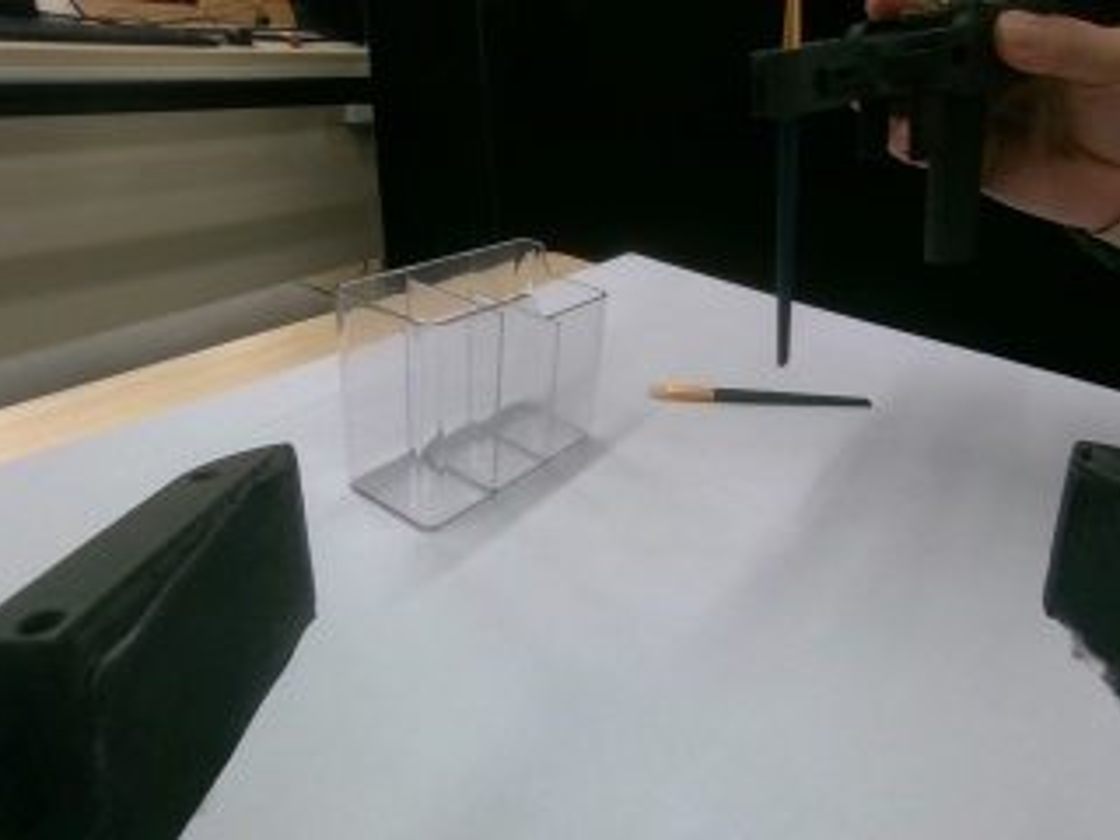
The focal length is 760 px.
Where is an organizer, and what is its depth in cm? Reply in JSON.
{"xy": [470, 330], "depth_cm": 31.1}
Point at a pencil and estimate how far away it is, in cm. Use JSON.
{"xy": [670, 393], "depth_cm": 48.1}
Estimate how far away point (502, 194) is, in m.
1.435
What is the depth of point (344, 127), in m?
1.784
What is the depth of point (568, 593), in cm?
31.4
